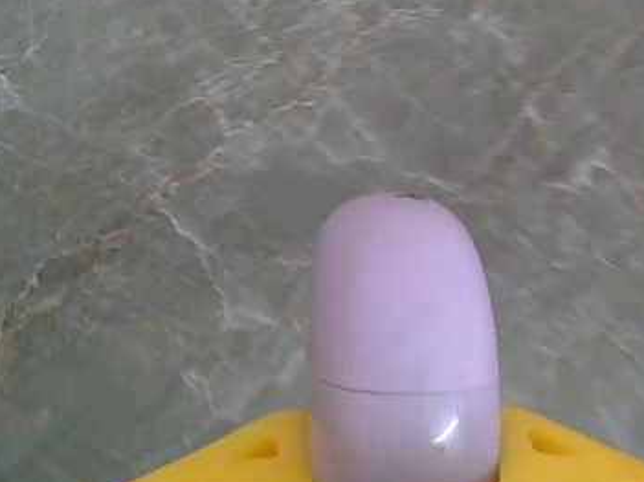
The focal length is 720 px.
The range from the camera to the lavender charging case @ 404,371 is 0.069 metres.
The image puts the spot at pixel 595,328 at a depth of 0.235 metres.
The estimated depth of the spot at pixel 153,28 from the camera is 0.235 metres.
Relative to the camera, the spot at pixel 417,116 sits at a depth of 0.249 metres.
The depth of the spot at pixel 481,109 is 0.258 metres.
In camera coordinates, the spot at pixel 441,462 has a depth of 0.068 metres.
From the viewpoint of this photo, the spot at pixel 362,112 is 0.244 metres away.
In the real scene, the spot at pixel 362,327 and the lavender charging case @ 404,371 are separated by 0.006 metres, point to point.
